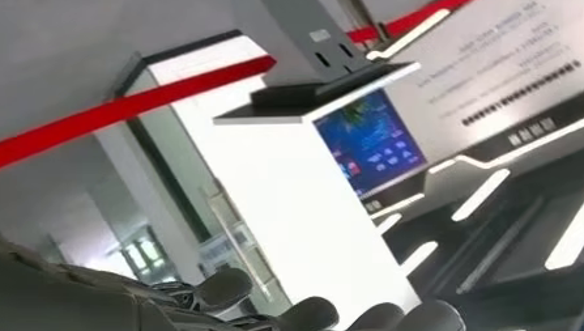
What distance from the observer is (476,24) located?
19.551 feet

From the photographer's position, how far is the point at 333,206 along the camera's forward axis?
365.4cm

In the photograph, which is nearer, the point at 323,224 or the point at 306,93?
the point at 306,93

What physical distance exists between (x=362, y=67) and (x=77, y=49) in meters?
1.877

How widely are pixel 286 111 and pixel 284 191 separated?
2.195 meters

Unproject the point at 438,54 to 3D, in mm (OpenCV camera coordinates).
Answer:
(1631, -1233, 6192)

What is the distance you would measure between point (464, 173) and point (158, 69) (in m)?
3.589

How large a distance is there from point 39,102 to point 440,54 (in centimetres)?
438.0

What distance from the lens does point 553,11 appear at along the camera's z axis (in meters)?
5.576

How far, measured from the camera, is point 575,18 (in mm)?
5491

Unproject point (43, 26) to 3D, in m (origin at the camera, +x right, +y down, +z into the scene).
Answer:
(-1.058, -0.593, 2.455)

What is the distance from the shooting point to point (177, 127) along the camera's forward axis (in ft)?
11.163

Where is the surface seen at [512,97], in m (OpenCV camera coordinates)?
(2.350, -0.722, 5.878)

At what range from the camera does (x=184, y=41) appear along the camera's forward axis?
3446mm

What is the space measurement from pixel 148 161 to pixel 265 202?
0.922 metres

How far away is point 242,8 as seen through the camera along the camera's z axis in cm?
145.1

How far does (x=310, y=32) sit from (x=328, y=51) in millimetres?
68

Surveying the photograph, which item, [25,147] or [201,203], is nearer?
[25,147]

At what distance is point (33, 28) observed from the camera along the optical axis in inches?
95.61

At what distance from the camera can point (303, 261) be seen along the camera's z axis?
11.113 ft
